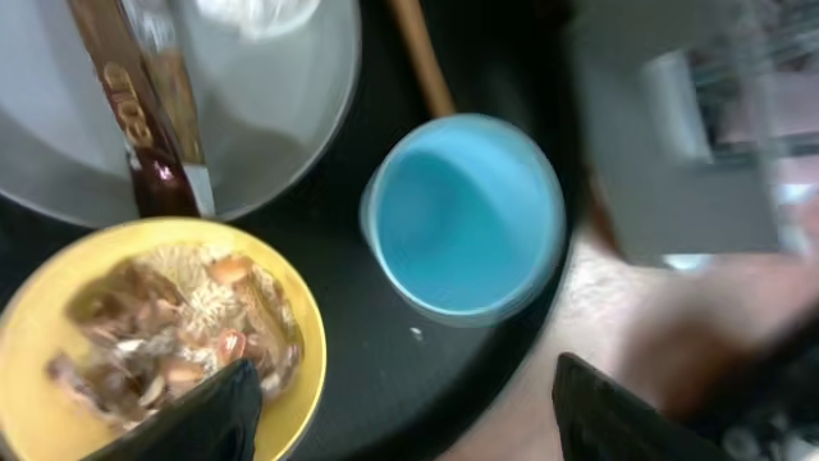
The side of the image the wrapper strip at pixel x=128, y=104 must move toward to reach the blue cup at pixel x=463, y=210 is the right.
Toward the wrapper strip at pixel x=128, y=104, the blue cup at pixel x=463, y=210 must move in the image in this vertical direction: up.
